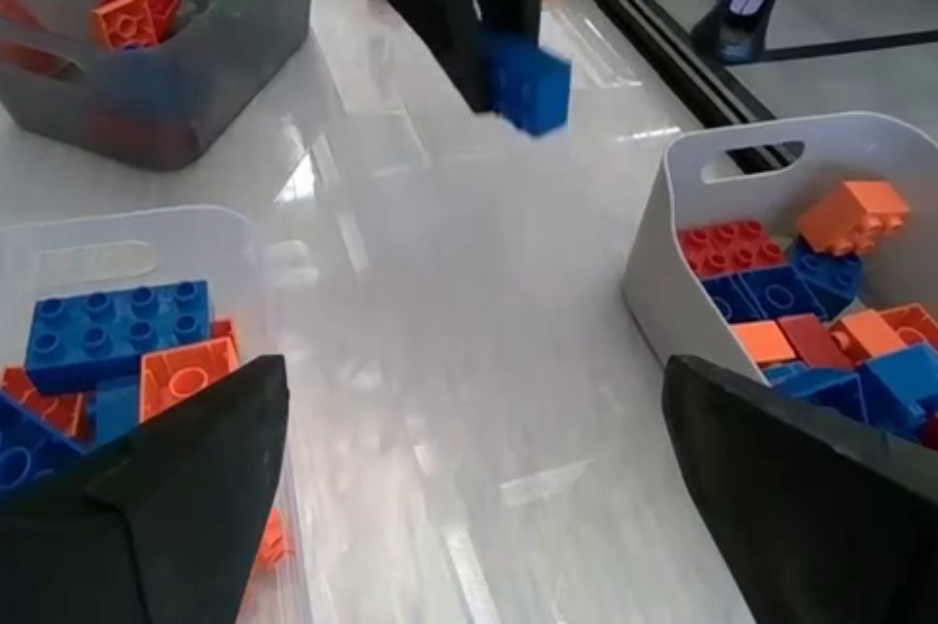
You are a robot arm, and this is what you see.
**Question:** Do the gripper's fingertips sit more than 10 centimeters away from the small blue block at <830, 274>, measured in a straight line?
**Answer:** yes

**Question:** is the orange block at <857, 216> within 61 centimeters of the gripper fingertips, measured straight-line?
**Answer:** yes

